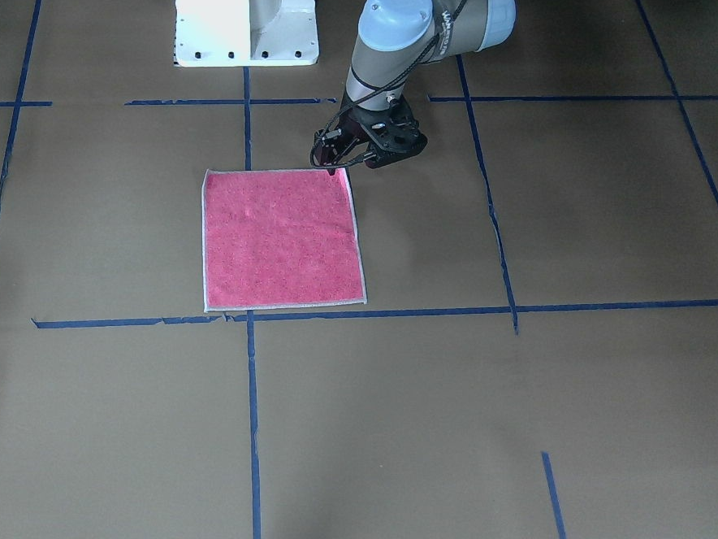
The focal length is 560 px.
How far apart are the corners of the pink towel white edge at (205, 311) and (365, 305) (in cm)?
24.2
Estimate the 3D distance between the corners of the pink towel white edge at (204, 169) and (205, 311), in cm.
24.2
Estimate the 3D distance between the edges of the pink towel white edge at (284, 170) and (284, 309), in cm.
23.8
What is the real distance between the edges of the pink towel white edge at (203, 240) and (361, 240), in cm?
24.9
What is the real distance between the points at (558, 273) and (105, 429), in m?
0.716
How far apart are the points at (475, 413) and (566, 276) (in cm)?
27.3
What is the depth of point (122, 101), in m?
0.982
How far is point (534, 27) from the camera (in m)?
1.103
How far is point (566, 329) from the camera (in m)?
0.850
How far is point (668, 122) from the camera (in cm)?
101.9
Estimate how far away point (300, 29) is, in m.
1.053
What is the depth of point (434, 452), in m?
0.768
